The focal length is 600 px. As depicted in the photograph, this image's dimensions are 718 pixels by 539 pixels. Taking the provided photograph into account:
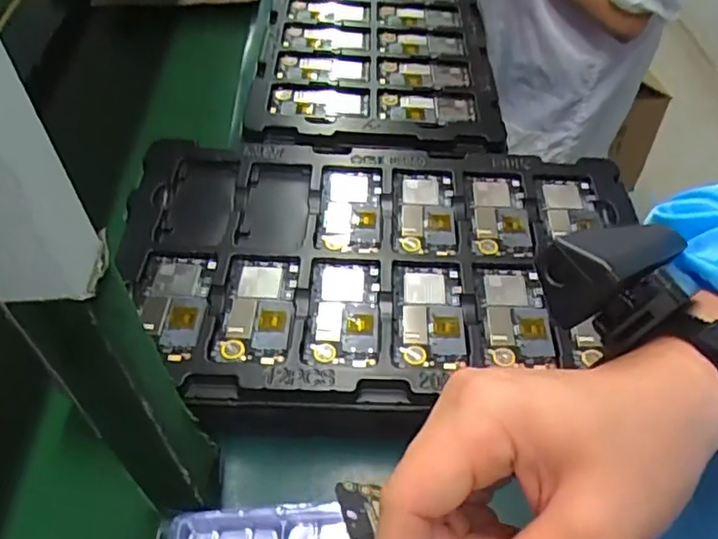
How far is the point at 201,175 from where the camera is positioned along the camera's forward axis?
72.0cm

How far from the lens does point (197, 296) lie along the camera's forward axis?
605 mm

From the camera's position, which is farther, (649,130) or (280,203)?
(649,130)

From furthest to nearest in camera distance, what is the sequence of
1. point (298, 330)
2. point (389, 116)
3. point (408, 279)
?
point (389, 116) → point (408, 279) → point (298, 330)

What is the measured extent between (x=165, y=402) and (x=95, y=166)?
0.992 m

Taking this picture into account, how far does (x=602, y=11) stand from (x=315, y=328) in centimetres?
58.5

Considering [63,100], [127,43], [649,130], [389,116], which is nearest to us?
[389,116]

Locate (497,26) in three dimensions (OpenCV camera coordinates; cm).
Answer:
(21.1, -36.8, 90.2)

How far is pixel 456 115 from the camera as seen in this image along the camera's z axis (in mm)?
811

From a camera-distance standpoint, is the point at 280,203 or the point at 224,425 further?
the point at 280,203

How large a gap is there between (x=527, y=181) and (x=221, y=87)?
65.0 centimetres

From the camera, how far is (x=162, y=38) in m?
1.048

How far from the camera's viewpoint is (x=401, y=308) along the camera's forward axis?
601 millimetres

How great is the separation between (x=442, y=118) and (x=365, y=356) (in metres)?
0.390

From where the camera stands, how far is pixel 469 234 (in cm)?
66.7

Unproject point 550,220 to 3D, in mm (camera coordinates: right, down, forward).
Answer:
(219, -56, 676)

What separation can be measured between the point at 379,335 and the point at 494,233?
196mm

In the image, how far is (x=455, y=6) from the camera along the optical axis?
40.03 inches

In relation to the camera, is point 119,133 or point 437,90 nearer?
point 437,90

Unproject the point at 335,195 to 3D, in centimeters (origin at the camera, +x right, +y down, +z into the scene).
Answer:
(-2.7, -8.6, 70.2)

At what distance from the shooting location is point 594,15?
2.651 ft

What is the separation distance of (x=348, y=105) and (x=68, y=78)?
0.659 meters

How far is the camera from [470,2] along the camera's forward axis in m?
0.994
